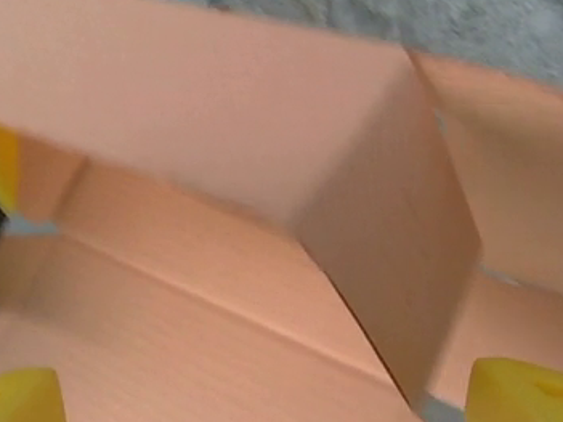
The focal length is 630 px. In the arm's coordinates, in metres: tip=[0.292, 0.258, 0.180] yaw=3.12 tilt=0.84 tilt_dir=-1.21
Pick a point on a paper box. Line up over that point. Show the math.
Paper box: at (310, 220)
Spot straight below the gripper: (390, 378)
Error right in the picture ≈ 0.014 m, after correcting for the viewing angle (in raw pixels, the point is left of the landing spot)
Error up in the picture ≈ 0.021 m
Picture right, in the arm's axes = (cos(yaw), sin(yaw)) = (cos(3.12), sin(3.12)) = (-1.000, 0.022)
Picture up, in the arm's axes = (-sin(yaw), cos(yaw)) = (-0.022, -1.000)
Move = error right × picture right + error up × picture up = 0.014 × (-1.000, 0.022) + 0.021 × (-0.022, -1.000) = (-0.014, -0.021) m
Goal = tip + move = (0.292, 0.258) + (-0.014, -0.021) = (0.278, 0.237) m
Distance to move = √((-0.014)² + (-0.021)²) = 0.025 m
Lined up before the move (within 0.02 m)? 0.025 ≥ 0.02, so no
